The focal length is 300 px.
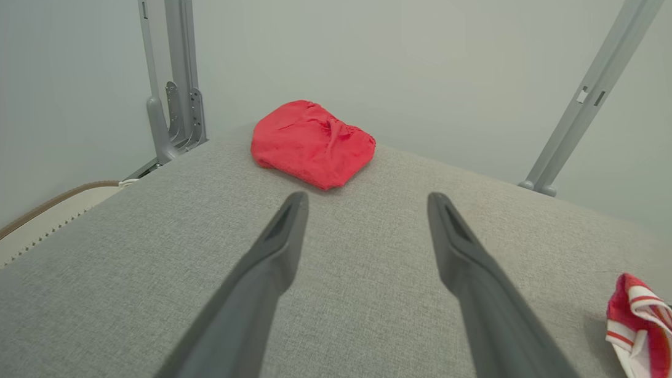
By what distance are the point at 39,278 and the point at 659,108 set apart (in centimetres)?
100.0

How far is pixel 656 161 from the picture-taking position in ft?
2.012

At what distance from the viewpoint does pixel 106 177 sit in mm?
646

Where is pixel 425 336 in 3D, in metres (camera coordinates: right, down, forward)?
(0.069, 0.114, 0.227)

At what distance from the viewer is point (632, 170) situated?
2.090 feet

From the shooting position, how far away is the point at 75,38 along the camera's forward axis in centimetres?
50.4

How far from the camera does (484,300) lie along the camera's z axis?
6.9 centimetres

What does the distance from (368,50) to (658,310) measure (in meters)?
0.637

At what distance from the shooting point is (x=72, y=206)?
55.7 cm

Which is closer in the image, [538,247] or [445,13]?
[538,247]

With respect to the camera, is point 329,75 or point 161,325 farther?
point 329,75

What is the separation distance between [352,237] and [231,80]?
2.151 feet

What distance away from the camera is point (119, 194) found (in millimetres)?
308

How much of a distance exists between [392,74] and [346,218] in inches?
18.92

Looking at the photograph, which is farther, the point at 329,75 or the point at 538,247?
the point at 329,75

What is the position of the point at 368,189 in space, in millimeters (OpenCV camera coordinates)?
(40, 0, 367)

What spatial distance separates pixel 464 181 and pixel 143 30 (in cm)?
69.4

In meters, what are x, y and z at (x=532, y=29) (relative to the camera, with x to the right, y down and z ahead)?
(0.396, -0.322, 0.562)

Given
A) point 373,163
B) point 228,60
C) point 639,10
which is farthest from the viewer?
point 228,60

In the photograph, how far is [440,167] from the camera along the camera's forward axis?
1.505 ft

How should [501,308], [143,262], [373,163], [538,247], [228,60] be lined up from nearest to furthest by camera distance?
[501,308] < [143,262] < [538,247] < [373,163] < [228,60]

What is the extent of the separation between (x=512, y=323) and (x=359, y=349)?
174 mm

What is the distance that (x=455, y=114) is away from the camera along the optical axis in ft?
2.244
